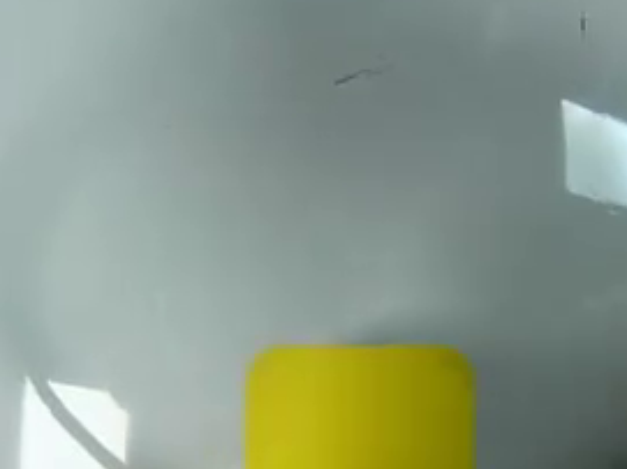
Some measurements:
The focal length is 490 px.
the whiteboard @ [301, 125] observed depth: 0.183 metres
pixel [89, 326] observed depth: 0.158 metres
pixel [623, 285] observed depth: 0.168 metres
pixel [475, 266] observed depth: 0.168 metres
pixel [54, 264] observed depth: 0.165 metres
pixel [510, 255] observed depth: 0.170 metres
